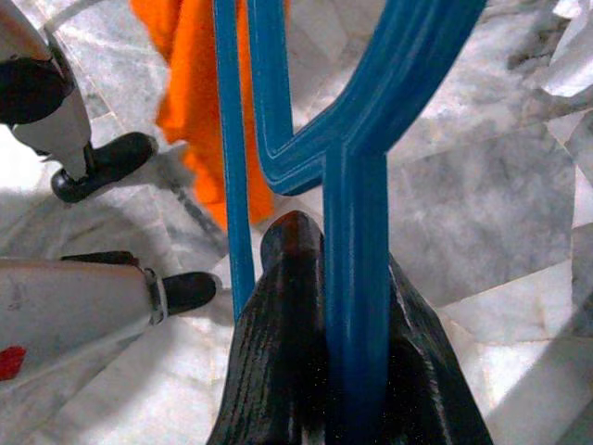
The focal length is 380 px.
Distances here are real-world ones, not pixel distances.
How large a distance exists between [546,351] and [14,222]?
1.038m

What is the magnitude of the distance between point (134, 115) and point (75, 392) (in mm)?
501

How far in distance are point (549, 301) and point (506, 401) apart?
8.69 inches

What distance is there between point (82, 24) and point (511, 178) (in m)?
0.927

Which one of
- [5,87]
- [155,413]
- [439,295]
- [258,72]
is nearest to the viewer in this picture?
[258,72]

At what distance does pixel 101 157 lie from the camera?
663mm

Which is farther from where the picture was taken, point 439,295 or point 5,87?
point 439,295

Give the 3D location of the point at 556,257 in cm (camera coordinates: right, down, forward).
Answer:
(54.2, 8.1, 78.5)

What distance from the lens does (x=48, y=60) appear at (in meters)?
0.357

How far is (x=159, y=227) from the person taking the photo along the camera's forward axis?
685 mm

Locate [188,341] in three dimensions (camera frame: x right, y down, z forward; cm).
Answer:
(-19.4, 21.8, 66.2)

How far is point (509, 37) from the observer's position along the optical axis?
2.839 ft

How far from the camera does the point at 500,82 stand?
842 millimetres

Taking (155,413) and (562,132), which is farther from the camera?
(562,132)

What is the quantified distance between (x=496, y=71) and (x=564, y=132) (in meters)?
0.204

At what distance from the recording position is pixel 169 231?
2.252 ft

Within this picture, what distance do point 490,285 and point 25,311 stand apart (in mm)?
778

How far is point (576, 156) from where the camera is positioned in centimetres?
83.1

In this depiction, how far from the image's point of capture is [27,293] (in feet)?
0.686

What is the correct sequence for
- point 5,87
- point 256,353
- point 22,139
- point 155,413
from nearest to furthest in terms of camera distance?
point 256,353
point 5,87
point 22,139
point 155,413

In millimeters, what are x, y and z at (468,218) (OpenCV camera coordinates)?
(352, 0, 775)

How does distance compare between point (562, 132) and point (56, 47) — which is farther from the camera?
point (562, 132)

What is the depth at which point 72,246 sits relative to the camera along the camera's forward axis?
0.663 metres
